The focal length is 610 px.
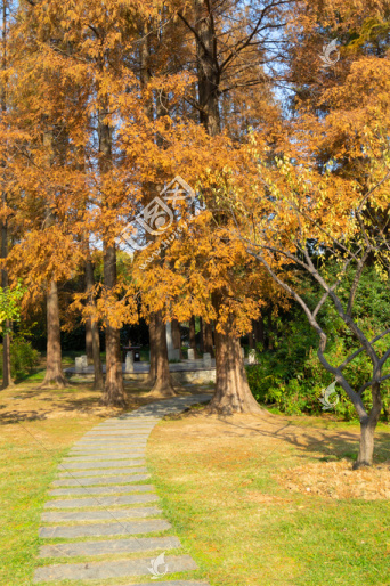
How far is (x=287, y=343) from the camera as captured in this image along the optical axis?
12.7 m

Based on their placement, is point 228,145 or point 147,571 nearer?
point 147,571

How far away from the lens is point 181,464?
7.90m

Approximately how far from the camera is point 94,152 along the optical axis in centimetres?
1234

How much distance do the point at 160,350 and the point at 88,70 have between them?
737 cm

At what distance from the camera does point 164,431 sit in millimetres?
10299

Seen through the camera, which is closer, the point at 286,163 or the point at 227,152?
the point at 286,163

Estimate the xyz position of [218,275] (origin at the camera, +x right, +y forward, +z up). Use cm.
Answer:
(36, 967, 30)

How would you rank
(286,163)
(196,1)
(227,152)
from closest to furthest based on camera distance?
1. (286,163)
2. (227,152)
3. (196,1)

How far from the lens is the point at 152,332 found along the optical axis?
49.6 ft

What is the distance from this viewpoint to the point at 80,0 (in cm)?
963

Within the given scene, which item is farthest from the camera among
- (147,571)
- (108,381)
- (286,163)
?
(108,381)

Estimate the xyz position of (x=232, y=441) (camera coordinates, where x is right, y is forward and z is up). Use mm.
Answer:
(532, 9328, -2162)

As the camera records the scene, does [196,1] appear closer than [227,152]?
No

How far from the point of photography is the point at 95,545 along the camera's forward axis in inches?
203

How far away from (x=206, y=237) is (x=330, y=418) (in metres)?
4.45

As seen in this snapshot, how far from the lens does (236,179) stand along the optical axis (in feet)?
28.4

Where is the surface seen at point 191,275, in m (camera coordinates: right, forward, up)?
(-0.07, 9.31, 0.29)

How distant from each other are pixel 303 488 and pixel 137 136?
18.3 feet

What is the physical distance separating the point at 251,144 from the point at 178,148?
1202mm

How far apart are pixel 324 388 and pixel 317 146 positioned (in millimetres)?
4507

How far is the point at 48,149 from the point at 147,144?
412cm

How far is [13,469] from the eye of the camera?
7.71m
